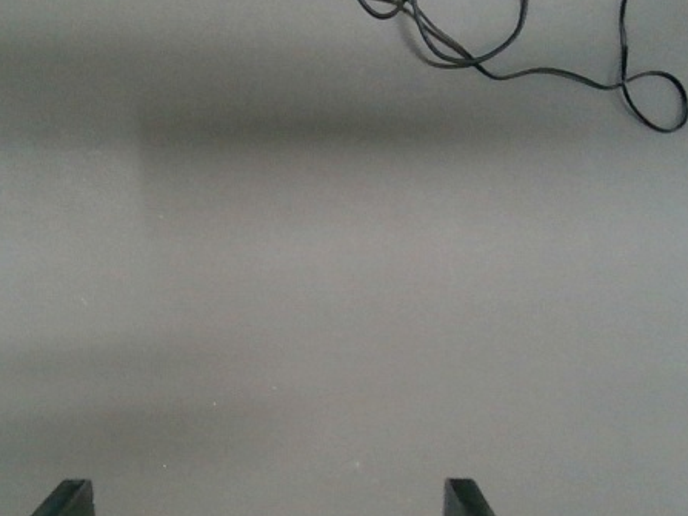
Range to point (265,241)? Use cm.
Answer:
56.3
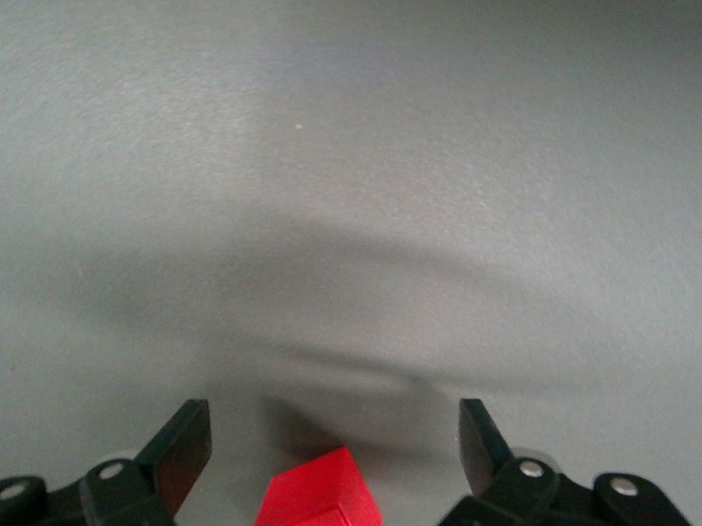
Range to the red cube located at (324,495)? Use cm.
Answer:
14.4
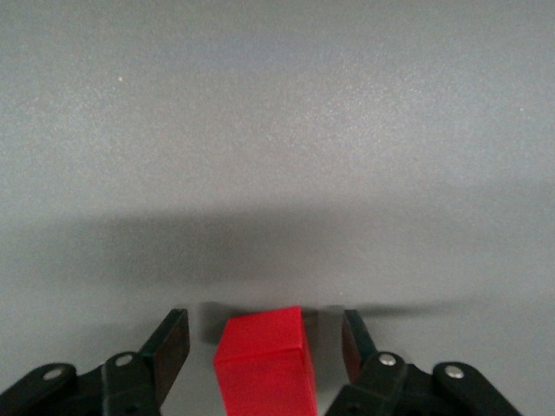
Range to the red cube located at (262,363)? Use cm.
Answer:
12.8
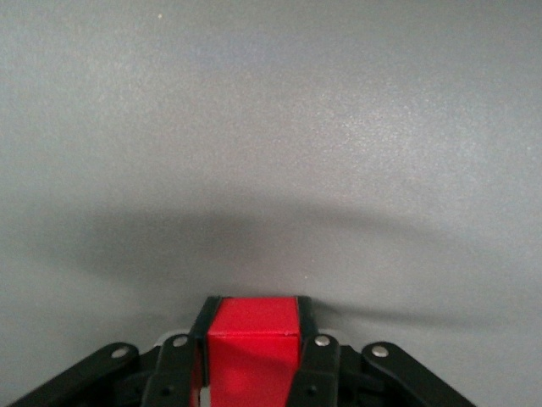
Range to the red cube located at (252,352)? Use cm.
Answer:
12.0
